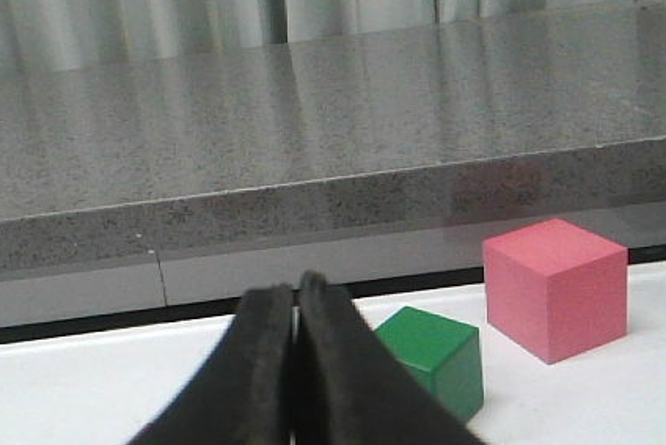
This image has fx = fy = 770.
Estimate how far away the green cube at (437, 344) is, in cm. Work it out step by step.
Actual span ≈ 6.2 cm
Endpoints: (401, 308), (483, 390)
Apparent span = √((483 - 401)² + (390 - 308)²) = 116 px
Depth = focal length · actual span / apparent span = 770 · 6.2 / 116 = 41.2 cm
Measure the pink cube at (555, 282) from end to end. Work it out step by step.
Actual span ≈ 9.2 cm
Endpoints: (555, 219), (555, 360)
Apparent span = 360 - 219 = 141 px
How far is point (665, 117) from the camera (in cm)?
57.2
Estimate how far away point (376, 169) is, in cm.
54.4
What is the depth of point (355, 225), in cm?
54.9
